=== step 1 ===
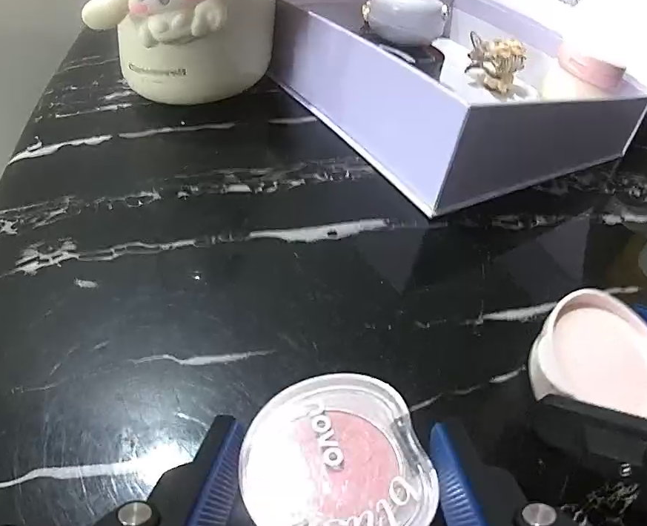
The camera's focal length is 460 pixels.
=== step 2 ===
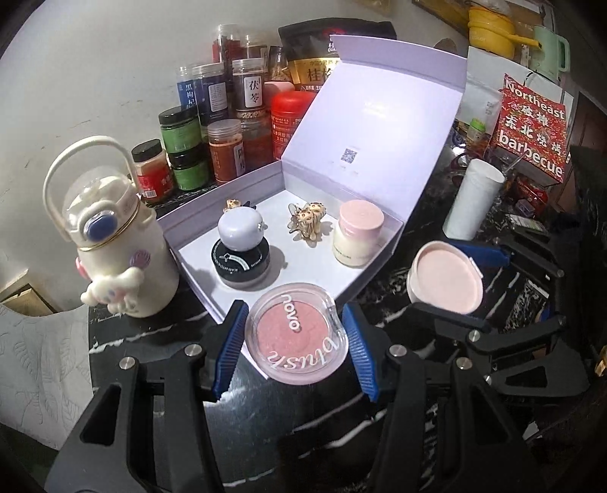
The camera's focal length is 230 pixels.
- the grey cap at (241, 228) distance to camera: 0.234 meters
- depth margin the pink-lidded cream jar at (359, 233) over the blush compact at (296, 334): 0.127 meters
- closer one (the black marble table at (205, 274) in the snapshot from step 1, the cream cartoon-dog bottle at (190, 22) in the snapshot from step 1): The black marble table
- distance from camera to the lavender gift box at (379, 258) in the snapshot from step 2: 0.246 meters
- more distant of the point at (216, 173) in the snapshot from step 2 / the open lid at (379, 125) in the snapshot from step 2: The point at (216, 173) in the snapshot from step 2
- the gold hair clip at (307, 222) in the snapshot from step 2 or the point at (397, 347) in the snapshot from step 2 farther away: The gold hair clip at (307, 222) in the snapshot from step 2
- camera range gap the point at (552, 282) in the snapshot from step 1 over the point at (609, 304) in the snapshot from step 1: 0.039 meters
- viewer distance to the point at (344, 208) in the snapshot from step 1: 0.205 meters
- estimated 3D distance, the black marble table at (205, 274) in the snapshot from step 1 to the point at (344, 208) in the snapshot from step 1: 0.070 meters
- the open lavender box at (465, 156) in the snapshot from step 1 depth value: 0.188 meters
